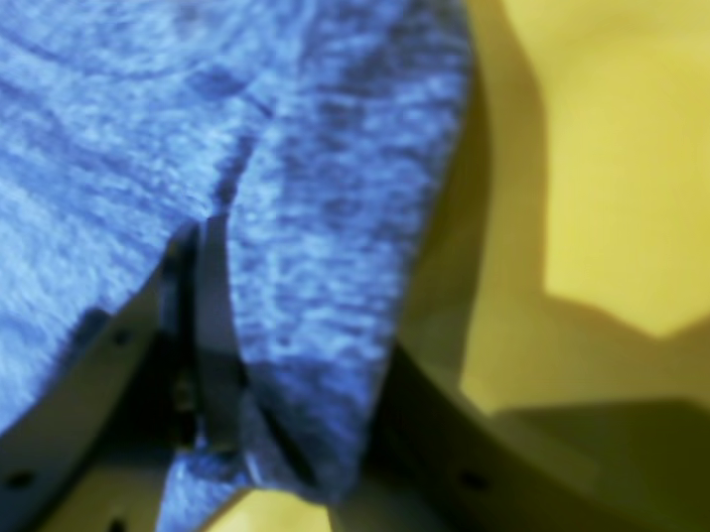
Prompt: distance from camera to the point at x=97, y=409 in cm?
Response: 6.7 cm

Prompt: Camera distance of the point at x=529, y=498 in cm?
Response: 6.1 cm

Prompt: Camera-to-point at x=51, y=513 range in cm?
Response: 5.0 cm

